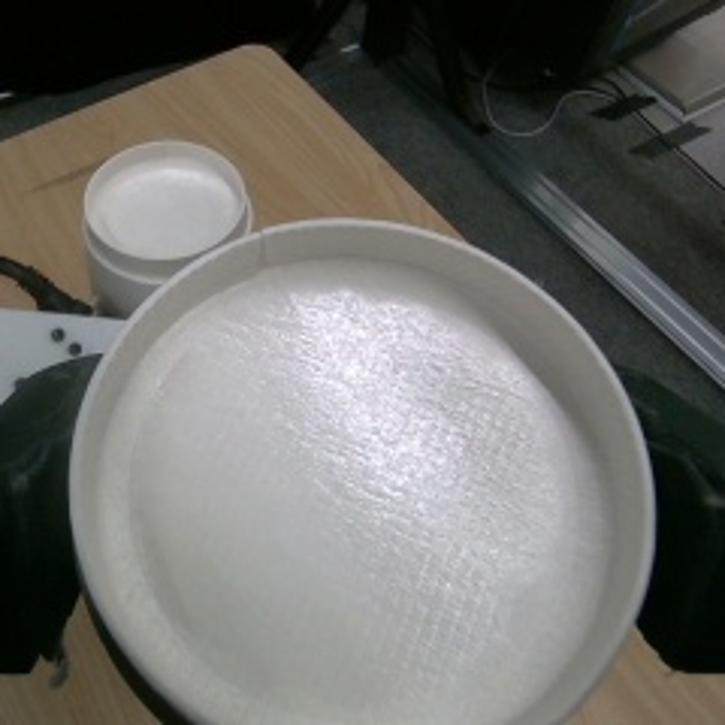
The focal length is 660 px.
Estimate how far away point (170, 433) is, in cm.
8.1
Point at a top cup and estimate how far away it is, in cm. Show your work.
Pixel: (164, 203)
Edges: (89, 258), (228, 161)
Size in the image = sqrt((228 - 89)^2 + (258 - 161)^2) = 169 px
Actual size ≈ 6.3 cm
Depth = focal length * actual size / size in the image = 660 * 6.3 / 169 = 24.6 cm
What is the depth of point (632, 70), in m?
1.712
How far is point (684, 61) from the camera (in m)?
1.731
